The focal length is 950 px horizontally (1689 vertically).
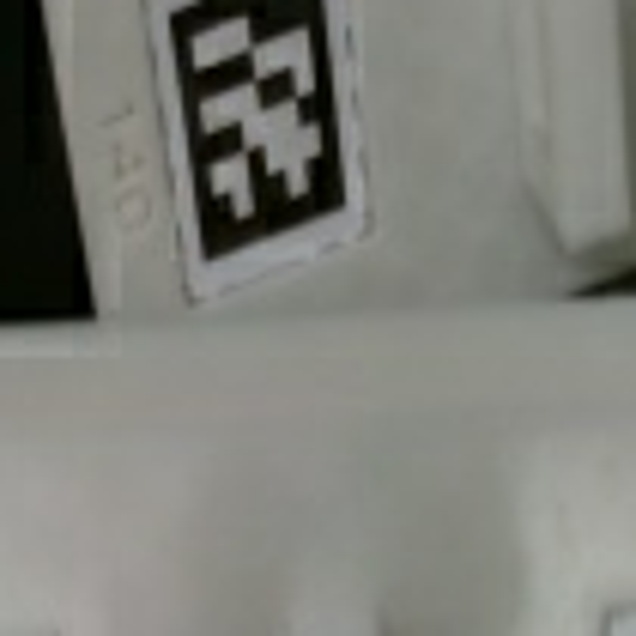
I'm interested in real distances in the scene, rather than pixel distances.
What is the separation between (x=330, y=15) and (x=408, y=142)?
1.5cm

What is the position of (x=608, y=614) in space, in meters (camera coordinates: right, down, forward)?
(0.024, 0.014, 0.080)

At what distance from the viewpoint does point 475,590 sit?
0.079m

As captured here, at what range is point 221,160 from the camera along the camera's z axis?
126mm

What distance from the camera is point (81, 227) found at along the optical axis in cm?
12.6

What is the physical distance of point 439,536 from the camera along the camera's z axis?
78 millimetres

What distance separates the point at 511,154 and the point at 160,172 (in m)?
0.047

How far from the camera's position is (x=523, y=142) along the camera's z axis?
127mm

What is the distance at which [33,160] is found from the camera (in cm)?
13.5

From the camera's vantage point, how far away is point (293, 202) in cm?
12.9

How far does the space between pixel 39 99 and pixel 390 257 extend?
5.1cm

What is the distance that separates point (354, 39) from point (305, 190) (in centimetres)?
1.3

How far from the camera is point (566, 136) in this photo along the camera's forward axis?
112 millimetres

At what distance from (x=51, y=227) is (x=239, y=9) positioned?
0.035m

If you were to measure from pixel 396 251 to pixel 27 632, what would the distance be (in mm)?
67

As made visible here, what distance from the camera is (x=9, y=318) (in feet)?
0.457

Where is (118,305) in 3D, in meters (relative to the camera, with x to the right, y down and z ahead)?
(-0.027, -0.001, 0.128)

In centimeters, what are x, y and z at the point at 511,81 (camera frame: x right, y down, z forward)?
(2.6, -1.8, 12.8)

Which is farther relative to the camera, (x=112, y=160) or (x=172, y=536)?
(x=112, y=160)

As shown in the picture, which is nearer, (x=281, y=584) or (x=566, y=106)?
(x=281, y=584)
